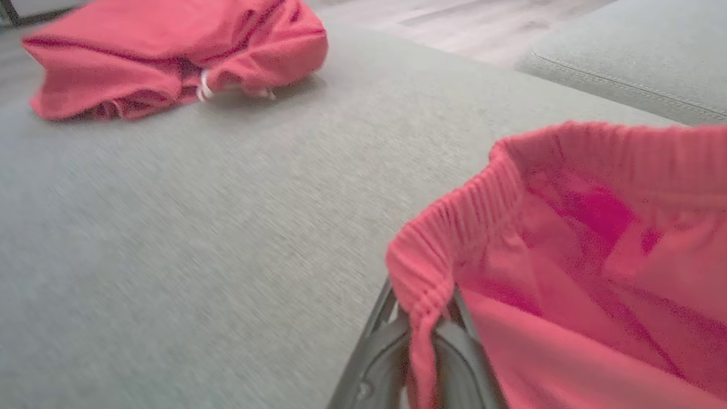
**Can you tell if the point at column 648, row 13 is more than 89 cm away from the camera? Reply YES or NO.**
NO

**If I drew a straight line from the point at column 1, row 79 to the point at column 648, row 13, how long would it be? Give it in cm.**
184.0 cm

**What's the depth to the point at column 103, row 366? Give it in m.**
0.146 m

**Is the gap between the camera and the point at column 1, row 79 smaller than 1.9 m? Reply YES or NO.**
YES

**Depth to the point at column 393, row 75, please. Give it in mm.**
328 mm

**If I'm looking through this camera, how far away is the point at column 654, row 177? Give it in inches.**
4.0 in

